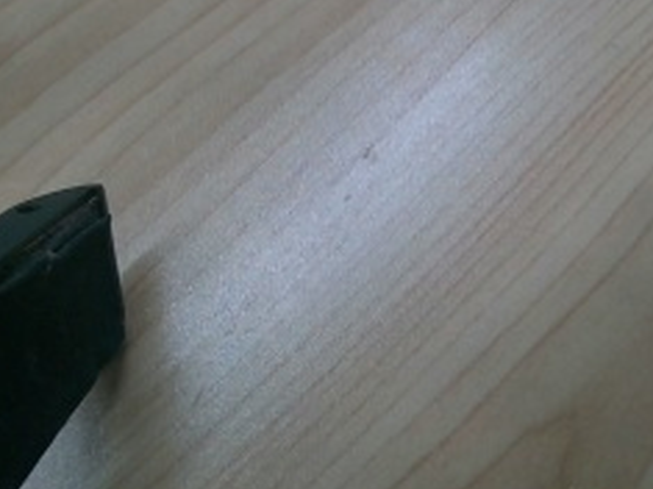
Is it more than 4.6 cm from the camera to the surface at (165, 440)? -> Yes.
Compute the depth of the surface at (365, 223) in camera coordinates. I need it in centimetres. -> I'd say 10.2 cm.
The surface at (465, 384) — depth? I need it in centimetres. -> Looks like 9.2 cm.
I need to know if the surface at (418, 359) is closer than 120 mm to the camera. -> Yes.
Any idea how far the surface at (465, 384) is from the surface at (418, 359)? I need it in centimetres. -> 0.8 cm
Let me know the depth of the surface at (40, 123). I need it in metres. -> That's 0.112 m.
